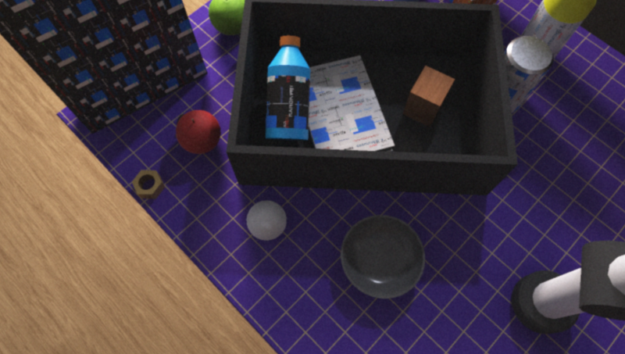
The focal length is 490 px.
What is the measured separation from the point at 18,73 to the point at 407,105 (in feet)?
5.700

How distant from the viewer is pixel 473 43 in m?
0.803

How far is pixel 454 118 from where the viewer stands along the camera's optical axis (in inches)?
31.29

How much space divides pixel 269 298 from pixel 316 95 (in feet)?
1.057

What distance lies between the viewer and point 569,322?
64.7 centimetres

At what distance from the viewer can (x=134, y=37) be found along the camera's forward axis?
2.204 feet

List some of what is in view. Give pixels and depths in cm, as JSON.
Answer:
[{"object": "can", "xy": [526, 67], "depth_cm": 69.0}, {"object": "nut", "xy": [145, 177], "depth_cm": 74.9}, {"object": "block", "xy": [427, 95], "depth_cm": 73.3}, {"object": "bottle", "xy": [288, 93], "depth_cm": 71.4}]

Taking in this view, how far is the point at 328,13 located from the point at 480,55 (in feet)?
0.817

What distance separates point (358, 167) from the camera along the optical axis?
0.671 metres

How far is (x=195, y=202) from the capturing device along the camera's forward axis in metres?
0.745

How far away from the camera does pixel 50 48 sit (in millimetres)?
608

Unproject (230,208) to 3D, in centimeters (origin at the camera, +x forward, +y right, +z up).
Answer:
(74.1, -12.4, -4.7)

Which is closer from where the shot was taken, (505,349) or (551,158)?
(505,349)

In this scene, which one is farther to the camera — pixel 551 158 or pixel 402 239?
pixel 551 158

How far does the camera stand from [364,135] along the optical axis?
29.96 inches

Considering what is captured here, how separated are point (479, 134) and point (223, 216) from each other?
41.4 cm

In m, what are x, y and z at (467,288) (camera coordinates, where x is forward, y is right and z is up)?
(0.697, 0.220, -0.158)
